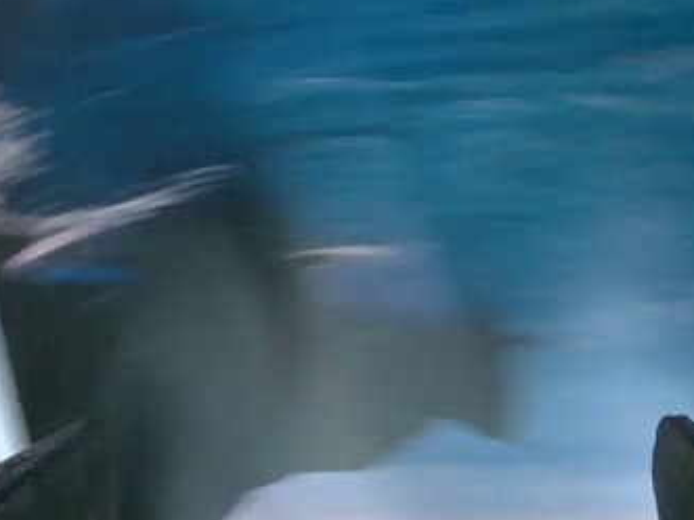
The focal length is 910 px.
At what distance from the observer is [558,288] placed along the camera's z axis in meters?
0.23

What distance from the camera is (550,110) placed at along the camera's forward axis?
0.22 m

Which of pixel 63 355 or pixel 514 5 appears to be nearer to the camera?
pixel 514 5

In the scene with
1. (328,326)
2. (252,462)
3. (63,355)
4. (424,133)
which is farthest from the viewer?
(63,355)

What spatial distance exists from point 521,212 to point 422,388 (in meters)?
0.06

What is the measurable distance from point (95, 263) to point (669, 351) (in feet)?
0.57

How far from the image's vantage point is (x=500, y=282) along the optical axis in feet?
0.76

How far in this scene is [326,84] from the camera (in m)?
0.24

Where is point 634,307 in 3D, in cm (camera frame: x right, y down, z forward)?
(7.0, 1.2, 21.7)

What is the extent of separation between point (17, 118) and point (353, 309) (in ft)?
0.41

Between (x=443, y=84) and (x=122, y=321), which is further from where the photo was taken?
(x=122, y=321)

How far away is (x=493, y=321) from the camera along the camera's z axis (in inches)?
9.24

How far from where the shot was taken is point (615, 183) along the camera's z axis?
214 mm

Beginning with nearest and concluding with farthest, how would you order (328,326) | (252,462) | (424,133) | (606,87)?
1. (606,87)
2. (424,133)
3. (328,326)
4. (252,462)

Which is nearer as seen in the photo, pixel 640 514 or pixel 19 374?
pixel 640 514

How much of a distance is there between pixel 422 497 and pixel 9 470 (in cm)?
15.7

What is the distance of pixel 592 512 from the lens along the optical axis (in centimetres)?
23.1

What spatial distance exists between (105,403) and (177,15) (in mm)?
125

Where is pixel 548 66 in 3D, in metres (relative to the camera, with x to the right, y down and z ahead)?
(0.048, -0.046, 0.217)

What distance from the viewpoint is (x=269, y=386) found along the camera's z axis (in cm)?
26.9

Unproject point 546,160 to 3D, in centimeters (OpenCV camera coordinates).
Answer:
(4.9, -2.4, 22.1)

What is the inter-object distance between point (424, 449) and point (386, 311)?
4.0cm

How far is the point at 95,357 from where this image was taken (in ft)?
0.97
